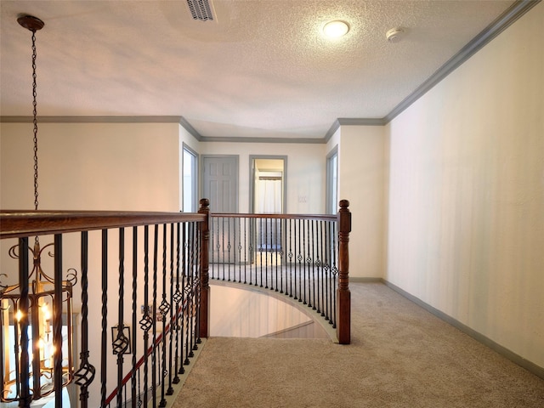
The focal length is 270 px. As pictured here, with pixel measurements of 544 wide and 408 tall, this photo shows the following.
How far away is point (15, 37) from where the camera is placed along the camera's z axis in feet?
7.52

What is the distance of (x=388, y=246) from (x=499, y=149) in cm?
226

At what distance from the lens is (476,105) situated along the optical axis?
2.34 m

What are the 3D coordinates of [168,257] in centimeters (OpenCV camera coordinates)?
(-171, 88, 440)

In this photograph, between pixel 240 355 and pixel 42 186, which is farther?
pixel 42 186

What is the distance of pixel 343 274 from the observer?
7.26 ft

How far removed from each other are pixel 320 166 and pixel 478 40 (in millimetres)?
3348

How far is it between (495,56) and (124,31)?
3015 millimetres

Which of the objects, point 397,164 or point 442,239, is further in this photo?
point 397,164

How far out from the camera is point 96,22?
6.90 feet

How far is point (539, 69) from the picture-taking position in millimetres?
1783

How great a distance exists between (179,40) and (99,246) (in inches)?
141

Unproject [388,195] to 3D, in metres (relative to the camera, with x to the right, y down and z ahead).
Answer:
(1.78, -0.12, 4.06)

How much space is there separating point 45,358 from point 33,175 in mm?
3671

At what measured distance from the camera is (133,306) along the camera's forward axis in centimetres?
126

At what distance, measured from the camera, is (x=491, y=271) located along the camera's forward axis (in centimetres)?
215

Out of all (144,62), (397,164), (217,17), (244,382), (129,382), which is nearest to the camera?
(244,382)

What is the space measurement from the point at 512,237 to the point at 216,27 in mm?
2791

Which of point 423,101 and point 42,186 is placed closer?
point 423,101

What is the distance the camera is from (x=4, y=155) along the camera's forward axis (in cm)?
438

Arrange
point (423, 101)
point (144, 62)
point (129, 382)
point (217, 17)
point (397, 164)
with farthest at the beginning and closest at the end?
point (129, 382), point (397, 164), point (423, 101), point (144, 62), point (217, 17)

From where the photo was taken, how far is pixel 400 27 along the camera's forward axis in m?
2.15

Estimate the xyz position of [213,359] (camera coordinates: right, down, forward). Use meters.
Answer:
(-0.42, 1.13, 1.94)
